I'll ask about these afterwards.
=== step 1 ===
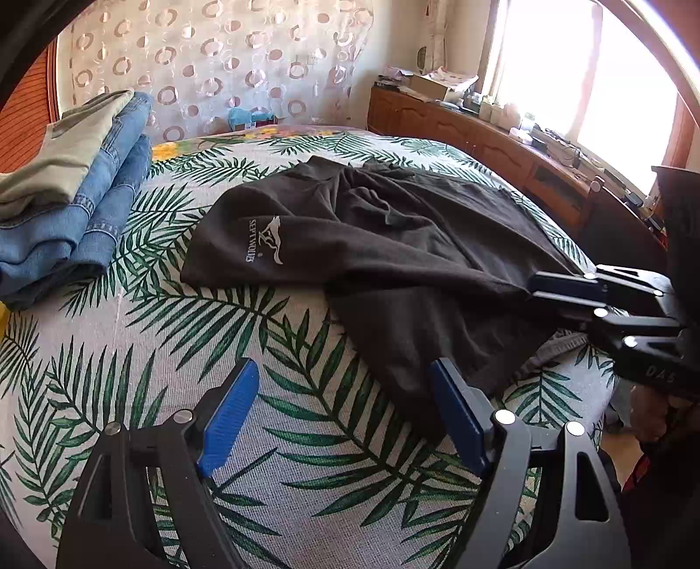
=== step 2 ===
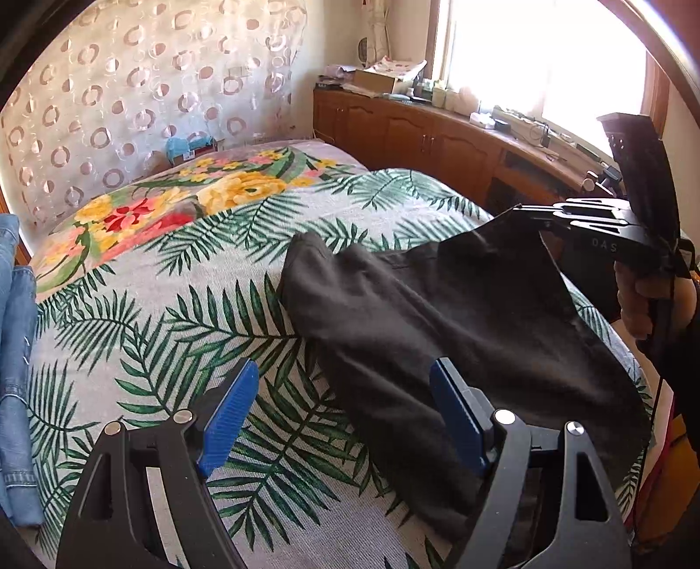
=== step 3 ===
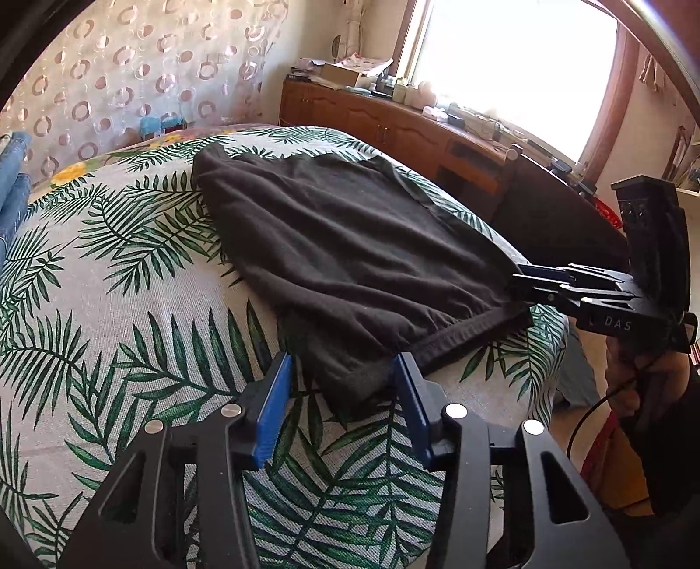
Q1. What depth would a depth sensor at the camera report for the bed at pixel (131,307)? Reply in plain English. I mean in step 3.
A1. It's roughly 12.3 centimetres from the lens.

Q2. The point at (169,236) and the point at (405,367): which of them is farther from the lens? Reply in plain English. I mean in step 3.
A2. The more distant is the point at (169,236).

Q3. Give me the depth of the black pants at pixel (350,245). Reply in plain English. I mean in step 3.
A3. Looks like 17.8 centimetres.

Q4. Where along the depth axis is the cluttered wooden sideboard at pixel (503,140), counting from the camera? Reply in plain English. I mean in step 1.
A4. It's about 103.1 centimetres away.

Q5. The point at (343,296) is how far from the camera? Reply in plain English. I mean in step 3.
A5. 14.9 centimetres from the camera.

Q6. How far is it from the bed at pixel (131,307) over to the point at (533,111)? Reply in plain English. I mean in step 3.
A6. 183.8 centimetres or so.

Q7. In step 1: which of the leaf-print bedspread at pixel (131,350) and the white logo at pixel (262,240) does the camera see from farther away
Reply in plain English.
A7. the white logo

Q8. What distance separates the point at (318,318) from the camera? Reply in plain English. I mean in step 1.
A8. The point at (318,318) sits about 14.8 centimetres away.

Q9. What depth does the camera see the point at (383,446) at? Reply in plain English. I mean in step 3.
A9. The depth is 11.0 centimetres.

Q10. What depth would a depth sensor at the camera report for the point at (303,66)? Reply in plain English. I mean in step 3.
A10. Looks like 143.9 centimetres.

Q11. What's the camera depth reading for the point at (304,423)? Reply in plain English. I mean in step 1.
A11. 11.1 centimetres from the camera.

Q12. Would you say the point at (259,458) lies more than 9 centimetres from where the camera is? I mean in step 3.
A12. No

